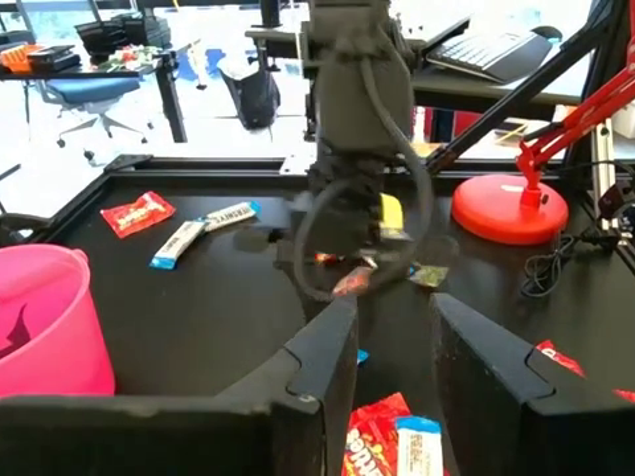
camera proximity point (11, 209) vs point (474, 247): point (474, 247)
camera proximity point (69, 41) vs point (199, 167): point (199, 167)
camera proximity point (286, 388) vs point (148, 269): point (286, 388)
